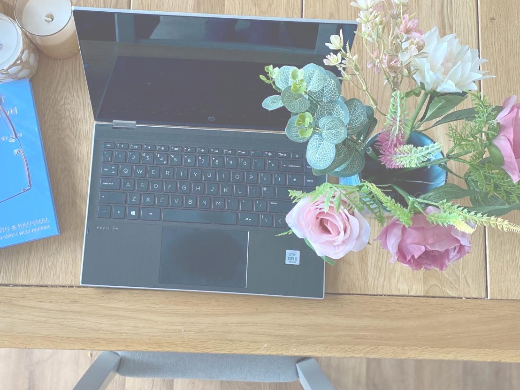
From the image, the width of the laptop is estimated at 33.7 centimetres.
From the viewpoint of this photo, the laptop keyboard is 104.4 centimetres away.
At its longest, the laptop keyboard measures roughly 26.4 centimetres.
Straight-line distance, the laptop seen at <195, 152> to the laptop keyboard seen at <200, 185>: 4.1 centimetres.
